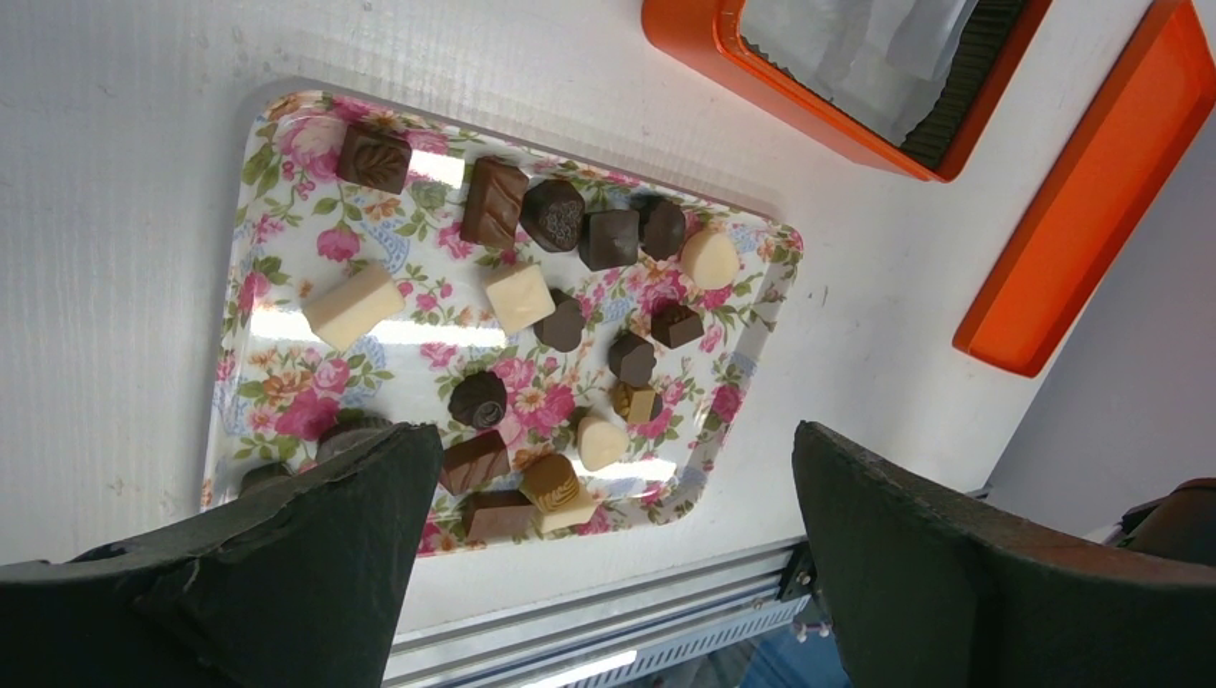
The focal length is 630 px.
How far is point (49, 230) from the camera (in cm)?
20.0
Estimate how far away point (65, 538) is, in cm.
24.3
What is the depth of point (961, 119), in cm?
35.2
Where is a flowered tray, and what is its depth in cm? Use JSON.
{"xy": [323, 225], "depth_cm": 24.1}
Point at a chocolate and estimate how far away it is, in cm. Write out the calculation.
Position in the image: (551, 218)
Opposite edges: (547, 251), (556, 180)
Span in pixels = sqrt((556 - 547)^2 + (251 - 180)^2) = 72 px
Physical span ≈ 3.2 cm
Distance = focal length * physical span / span in pixels = 630 * 3.2 / 72 = 28.0 cm
